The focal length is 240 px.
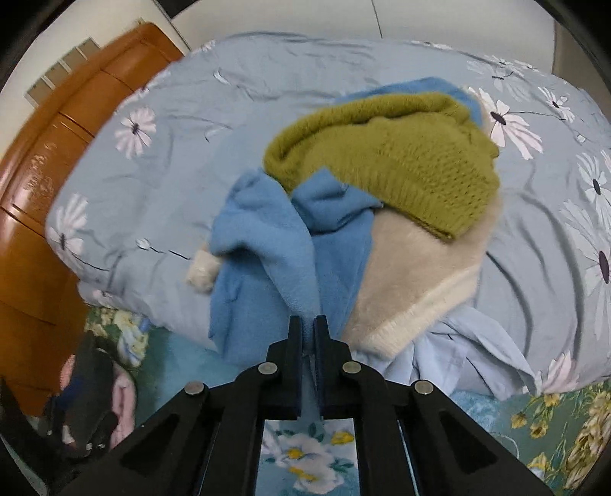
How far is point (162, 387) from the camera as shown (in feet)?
1.13

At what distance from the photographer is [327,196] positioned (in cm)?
22.2

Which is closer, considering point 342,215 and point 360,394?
point 360,394

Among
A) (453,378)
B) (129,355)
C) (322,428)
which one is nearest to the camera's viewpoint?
(453,378)

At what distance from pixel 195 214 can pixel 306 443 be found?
1.437 feet

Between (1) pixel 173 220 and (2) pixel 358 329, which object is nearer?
(2) pixel 358 329

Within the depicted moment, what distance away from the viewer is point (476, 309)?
19.9 centimetres

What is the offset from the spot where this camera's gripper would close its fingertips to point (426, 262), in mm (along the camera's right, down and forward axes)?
(117, -35, 78)

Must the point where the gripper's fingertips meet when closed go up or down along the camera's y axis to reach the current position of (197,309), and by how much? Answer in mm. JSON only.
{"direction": "down", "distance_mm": 34}

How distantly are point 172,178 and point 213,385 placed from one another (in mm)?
469

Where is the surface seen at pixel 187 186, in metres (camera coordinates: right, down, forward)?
(-0.270, -0.170, 0.473)

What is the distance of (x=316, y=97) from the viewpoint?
0.46m

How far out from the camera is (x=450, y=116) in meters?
0.24

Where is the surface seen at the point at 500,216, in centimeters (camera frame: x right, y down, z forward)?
(25.5, -5.7, 22.4)

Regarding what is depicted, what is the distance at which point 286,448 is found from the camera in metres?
0.25

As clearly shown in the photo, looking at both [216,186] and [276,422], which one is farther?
[216,186]

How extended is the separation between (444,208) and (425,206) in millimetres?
21

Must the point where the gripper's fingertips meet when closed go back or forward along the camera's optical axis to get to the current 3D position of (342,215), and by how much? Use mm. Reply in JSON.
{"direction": "forward", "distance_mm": 94}

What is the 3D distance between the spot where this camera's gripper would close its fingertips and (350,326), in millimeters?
96

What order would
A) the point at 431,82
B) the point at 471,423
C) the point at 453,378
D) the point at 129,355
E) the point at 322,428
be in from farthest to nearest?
the point at 129,355 > the point at 431,82 > the point at 322,428 > the point at 453,378 > the point at 471,423

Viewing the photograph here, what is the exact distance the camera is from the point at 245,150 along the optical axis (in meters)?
0.46

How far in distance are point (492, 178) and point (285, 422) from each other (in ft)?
1.35

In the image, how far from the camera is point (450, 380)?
7.36 inches

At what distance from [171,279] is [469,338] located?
16.03 inches

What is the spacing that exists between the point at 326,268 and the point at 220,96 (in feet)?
2.03

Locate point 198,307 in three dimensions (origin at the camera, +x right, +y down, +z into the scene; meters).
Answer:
(-0.151, 0.067, 0.307)

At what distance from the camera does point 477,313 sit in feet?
0.63
